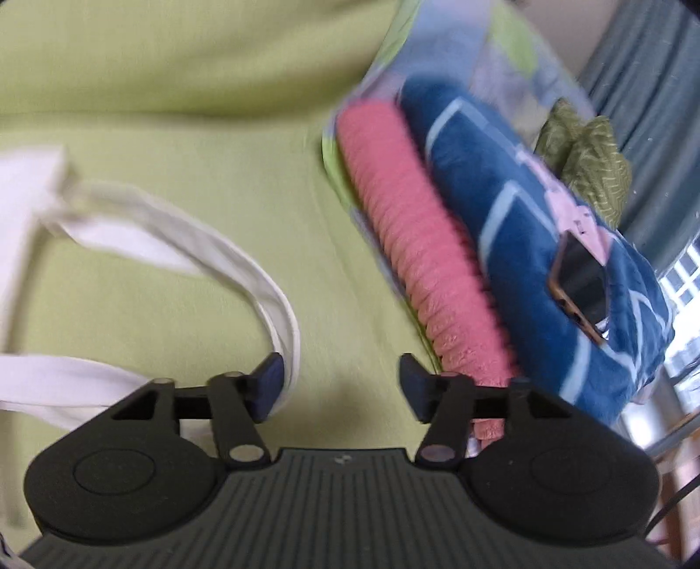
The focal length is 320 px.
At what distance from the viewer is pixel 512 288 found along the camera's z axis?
27.7cm

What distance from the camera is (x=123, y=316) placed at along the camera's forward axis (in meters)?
0.202

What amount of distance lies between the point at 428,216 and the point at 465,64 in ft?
0.995

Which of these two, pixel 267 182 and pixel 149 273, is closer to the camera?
pixel 149 273

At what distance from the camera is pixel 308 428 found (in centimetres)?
22.2

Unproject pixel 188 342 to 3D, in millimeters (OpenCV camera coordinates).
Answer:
(-112, 43, 217)

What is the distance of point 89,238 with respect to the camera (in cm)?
21.6

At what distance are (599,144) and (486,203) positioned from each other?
48.9 cm

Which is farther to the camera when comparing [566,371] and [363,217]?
[363,217]

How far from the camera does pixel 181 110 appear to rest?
0.391 meters

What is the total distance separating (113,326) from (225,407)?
17.7cm

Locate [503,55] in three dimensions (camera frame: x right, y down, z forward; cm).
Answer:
(27.8, -39.8, 43.1)

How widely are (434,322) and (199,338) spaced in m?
0.222

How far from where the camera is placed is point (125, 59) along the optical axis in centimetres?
27.7

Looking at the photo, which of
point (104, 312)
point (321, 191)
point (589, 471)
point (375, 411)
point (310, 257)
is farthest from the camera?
point (321, 191)

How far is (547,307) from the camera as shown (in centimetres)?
24.9

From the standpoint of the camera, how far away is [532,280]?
0.267m
